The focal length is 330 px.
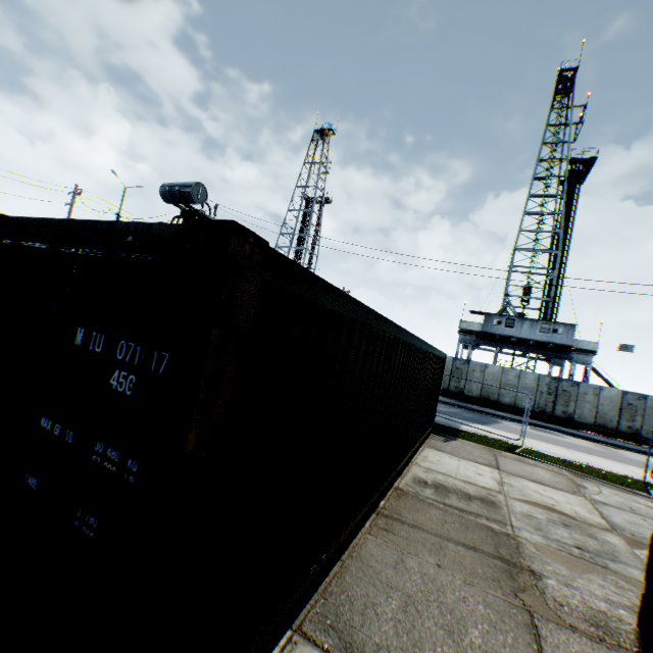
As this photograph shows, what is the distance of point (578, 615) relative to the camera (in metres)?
3.85

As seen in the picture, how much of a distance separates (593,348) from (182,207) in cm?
3220

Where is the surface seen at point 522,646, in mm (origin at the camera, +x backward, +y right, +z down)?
(-3236, 1947, 3171)

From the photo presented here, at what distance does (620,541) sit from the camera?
616cm

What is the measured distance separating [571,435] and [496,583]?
21918 millimetres

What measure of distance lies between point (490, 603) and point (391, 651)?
5.24 feet

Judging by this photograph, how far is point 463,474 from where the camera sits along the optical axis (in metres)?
8.12

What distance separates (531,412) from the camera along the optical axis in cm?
2448

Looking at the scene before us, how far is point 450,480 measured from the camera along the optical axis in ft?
24.8

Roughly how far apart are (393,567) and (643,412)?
2733cm

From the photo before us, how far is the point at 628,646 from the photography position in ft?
11.6

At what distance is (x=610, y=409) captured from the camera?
22.6m

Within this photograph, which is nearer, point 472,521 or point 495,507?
point 472,521

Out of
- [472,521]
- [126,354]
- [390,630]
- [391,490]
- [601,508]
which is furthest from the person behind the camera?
[601,508]

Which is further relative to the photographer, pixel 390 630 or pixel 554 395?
pixel 554 395

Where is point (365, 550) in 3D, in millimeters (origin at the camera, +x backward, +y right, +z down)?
(-4250, 511, 2915)

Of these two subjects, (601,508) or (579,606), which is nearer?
(579,606)

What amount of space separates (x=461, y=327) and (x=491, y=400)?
759 centimetres

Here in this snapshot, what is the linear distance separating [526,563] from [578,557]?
1239 millimetres

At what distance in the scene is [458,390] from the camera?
26766mm

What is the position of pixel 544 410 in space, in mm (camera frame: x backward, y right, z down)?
(-24203, 16148, 6240)

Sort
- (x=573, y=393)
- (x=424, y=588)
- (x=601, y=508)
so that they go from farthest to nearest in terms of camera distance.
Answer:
(x=573, y=393)
(x=601, y=508)
(x=424, y=588)

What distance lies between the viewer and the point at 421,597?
3617 millimetres
